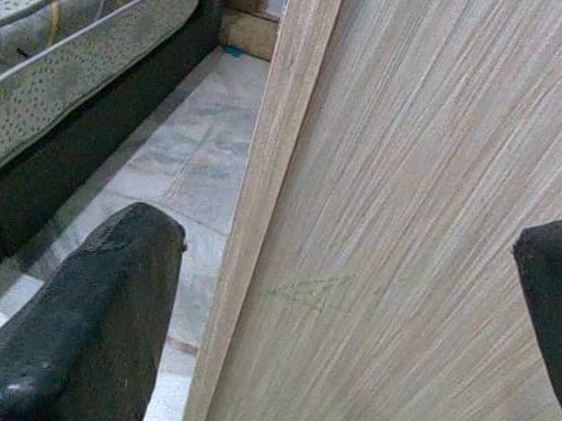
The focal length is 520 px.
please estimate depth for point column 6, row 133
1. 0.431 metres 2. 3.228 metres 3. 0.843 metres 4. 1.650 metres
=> 3
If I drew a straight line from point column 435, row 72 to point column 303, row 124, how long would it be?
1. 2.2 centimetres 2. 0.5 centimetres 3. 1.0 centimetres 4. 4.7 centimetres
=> 4
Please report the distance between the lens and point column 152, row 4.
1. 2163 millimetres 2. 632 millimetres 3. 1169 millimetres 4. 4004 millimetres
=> 3
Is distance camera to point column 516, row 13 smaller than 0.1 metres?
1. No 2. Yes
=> 1
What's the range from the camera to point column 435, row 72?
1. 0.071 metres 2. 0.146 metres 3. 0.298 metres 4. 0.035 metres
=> 2
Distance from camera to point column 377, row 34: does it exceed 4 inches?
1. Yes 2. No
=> 1
